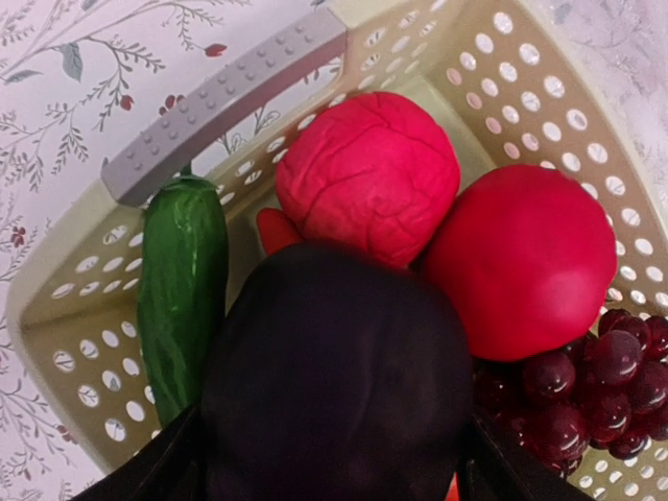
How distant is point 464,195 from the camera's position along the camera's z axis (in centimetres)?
12.2

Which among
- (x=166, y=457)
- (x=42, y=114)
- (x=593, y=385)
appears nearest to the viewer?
(x=166, y=457)

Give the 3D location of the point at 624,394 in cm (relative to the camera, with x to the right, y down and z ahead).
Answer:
(10.4, 5.2, 8.8)

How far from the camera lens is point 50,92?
0.528ft

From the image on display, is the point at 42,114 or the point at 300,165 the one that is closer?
the point at 300,165

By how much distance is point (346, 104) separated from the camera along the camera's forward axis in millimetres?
115

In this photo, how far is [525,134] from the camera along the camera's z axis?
134 millimetres

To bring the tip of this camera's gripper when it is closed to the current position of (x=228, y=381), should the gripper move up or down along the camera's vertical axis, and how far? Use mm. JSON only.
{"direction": "up", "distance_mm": 20}

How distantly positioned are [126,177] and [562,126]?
150mm

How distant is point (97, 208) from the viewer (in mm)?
83

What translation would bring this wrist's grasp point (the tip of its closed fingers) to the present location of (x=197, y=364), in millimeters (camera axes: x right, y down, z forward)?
(-39, -17, 2)

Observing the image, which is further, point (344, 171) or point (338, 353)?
point (344, 171)

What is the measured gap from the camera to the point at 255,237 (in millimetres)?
164

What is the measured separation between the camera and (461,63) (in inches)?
5.38

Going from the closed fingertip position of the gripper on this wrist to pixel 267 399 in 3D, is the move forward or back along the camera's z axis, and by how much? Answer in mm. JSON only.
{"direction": "back", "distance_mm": 24}

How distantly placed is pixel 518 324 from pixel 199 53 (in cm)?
19.6

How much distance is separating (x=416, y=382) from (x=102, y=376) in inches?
4.40

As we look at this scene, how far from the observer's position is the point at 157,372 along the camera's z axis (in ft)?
0.313

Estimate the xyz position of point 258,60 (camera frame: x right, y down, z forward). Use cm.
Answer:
(-1.9, -5.0, 8.5)

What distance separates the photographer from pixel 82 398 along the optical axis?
0.304 ft

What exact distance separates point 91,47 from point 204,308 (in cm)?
19.1

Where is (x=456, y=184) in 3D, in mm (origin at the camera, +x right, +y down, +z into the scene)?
(45, -22, 120)

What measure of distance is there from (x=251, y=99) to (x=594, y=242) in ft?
0.384

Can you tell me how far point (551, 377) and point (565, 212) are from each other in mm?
57

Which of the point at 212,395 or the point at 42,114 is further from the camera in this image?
the point at 42,114

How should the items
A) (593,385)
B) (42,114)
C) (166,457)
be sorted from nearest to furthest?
(166,457), (593,385), (42,114)

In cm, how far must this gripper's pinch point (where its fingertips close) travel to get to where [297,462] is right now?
3.2
